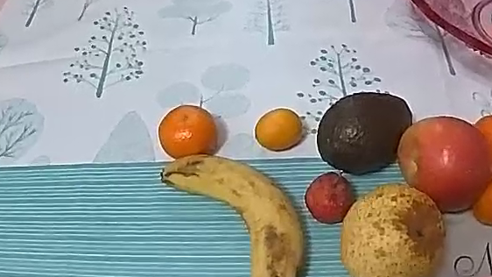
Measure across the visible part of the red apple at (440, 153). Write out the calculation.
Actual span ≈ 6.6 cm
Edges: (409, 128), (484, 190)
Apparent span = √((484 - 409)² + (190 - 128)²) = 97 px
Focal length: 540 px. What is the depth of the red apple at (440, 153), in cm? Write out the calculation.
Depth = focal length × actual span / apparent span = 540 × 6.6 / 97 = 36.7 cm
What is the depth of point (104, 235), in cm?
38.4
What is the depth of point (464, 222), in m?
0.38
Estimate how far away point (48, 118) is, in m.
0.45
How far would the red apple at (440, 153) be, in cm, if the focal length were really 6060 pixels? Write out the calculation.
Depth = focal length × actual span / apparent span = 6060 × 6.6 / 97 = 412.3 cm
